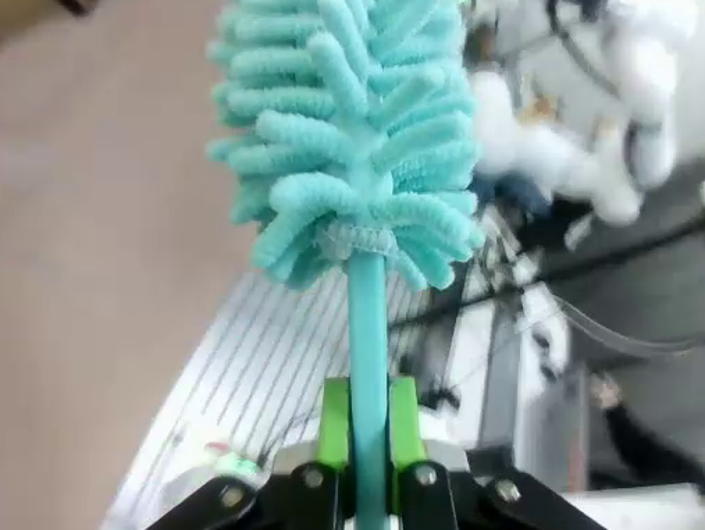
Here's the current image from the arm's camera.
What's the z-distance of the turquoise chenille duster at column 348, row 120 from the camera?
Depth: 12.9 cm.

What's the straight distance from the turquoise chenille duster at column 348, row 120 over to the spot at pixel column 615, row 298?
About 341.6 cm apart.

If I drew a straight line from the spot at pixel column 200, row 102 to the spot at pixel column 689, row 100, how long would it be?
399.8 cm or so.

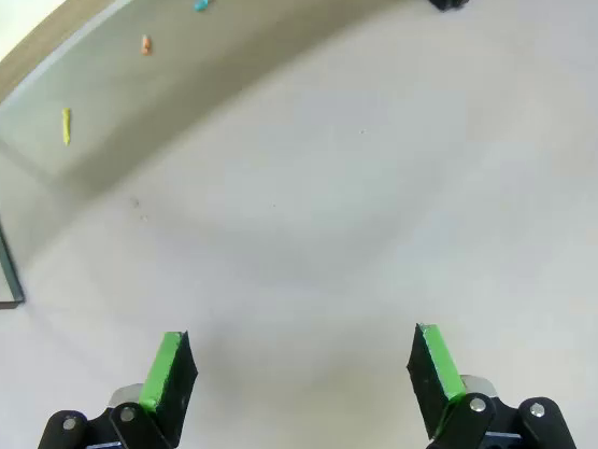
What's the z-distance of the spot at pixel column 161, row 320 from the camera?
Depth: 24.8 cm.

What's the straight distance from the spot at pixel column 141, row 294 over to the coloured scraps at column 66, row 126?
About 15.5 cm apart.

If I drew a straight line from the spot at pixel column 487, row 338 to the spot at pixel column 248, row 243, how long would it be?
16.7 cm or so.

